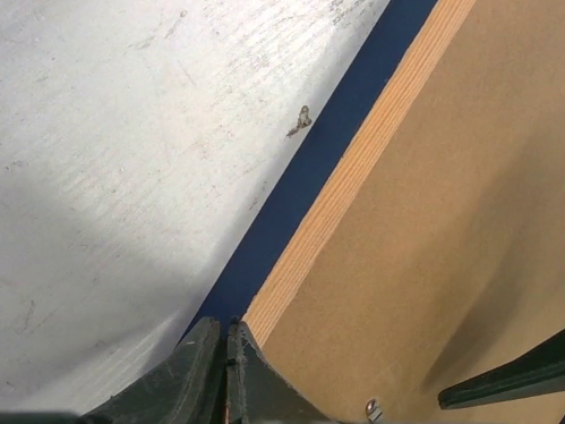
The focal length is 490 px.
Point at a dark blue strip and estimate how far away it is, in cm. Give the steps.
Position in the image: (402, 18)
Opposite edges: (296, 152), (330, 173)
Apparent size = √((330 − 296)² + (173 − 152)²) = 40 px
Real size ≈ 1.3 cm
Distance from the camera = focal length × real size / apparent size = 490 × 1.3 / 40 = 15.9 cm
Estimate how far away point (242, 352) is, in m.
0.11
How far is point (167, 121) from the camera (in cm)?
13.3
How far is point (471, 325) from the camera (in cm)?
26.8
